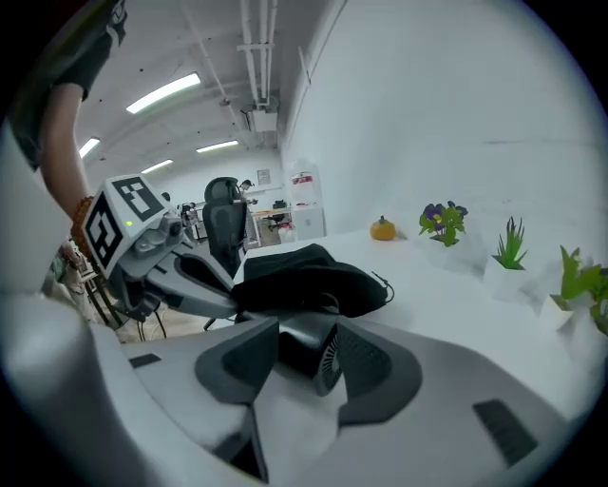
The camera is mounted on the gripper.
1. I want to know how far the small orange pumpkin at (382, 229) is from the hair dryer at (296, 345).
approx. 512mm
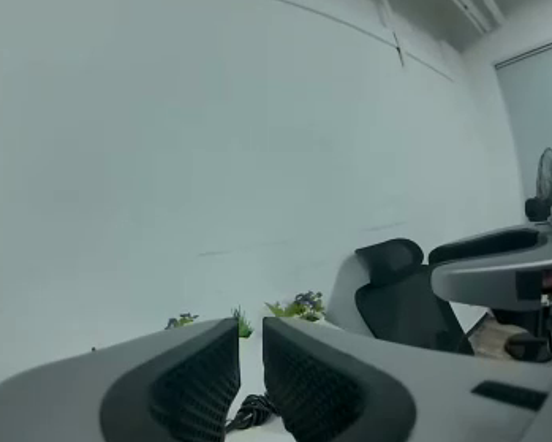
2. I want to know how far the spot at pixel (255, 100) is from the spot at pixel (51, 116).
approx. 686mm
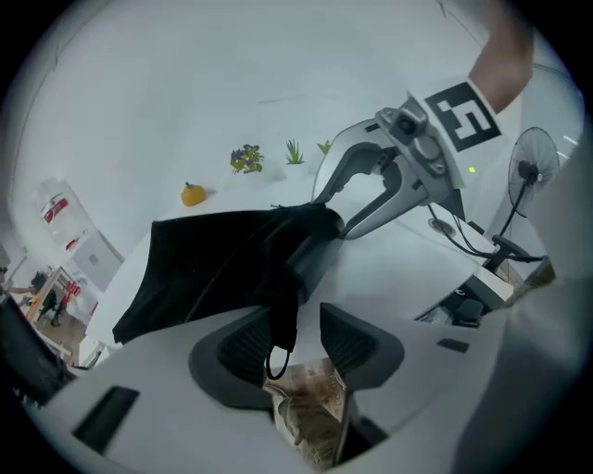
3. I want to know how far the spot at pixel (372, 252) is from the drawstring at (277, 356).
approx. 184mm
